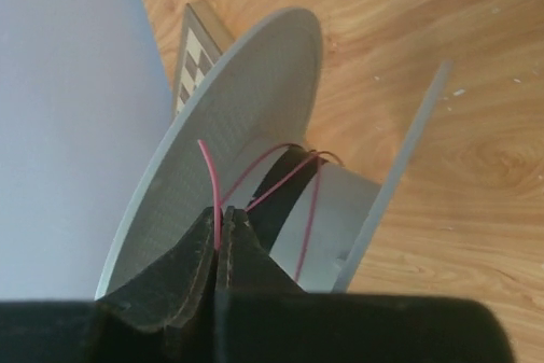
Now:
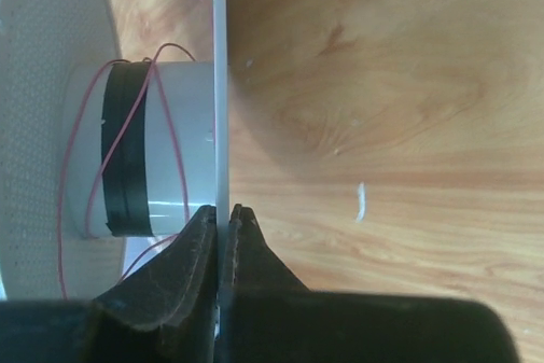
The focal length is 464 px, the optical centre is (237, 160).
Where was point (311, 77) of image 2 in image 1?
[541, 111]
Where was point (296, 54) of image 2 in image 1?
[530, 88]
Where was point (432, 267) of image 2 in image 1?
out of view
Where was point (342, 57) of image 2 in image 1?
out of view
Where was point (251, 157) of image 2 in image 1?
[417, 188]
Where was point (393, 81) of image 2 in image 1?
out of view
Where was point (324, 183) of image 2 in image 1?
[512, 222]
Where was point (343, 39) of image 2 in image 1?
out of view
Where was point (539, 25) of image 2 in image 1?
out of view
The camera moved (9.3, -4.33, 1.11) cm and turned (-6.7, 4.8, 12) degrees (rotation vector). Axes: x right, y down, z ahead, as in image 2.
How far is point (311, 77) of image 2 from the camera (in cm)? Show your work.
Match in image 1: (541, 111)
Lens distortion: small
Without the rotation = (541, 111) rotated by (6.7, -4.8, -12) degrees = (474, 2)
Disparity in x = 474 − 311 = 163 px
Pixels from centre = 474 − 237 = 237 px
Depth = (focal length × move right − pixels from centre × move ahead) ÷ disparity = (464 × 9.3 − 237 × 1.11) ÷ 163 = (4315.2 − 263.07) ÷ 163 = 4052.13 ÷ 163 = 24.9 cm
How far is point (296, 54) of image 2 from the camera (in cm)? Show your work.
Match in image 1: (530, 88)
Lens distortion: small
Without the rotation = (530, 88) rotated by (6.7, -4.8, -12) degrees = (461, -19)
Disparity in x = 461 − 296 = 165 px
Pixels from centre = 461 − 237 = 224 px
Depth = (focal length × move right − pixels from centre × move ahead) ÷ disparity = (464 × 9.3 − 224 × 1.11) ÷ 165 = (4315.2 − 248.64) ÷ 165 = 4066.56 ÷ 165 = 24.6 cm
